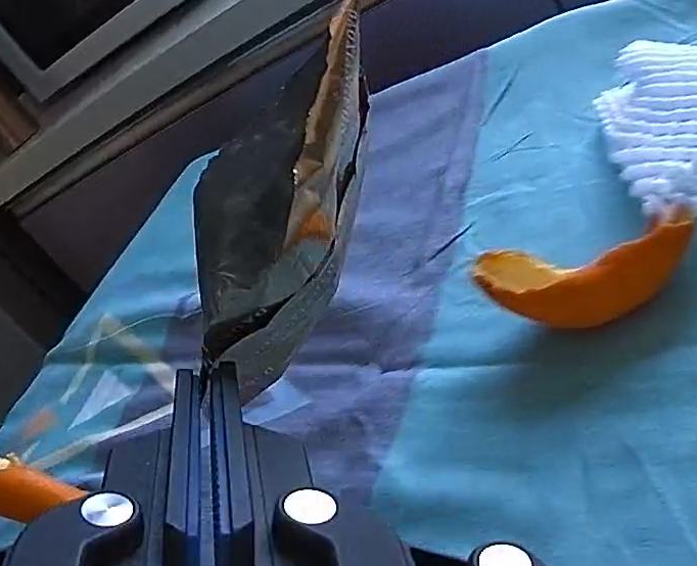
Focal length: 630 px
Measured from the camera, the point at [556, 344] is 21.8 cm away.
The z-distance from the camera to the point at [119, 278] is 45.2 cm.
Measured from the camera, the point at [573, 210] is 25.8 cm away.
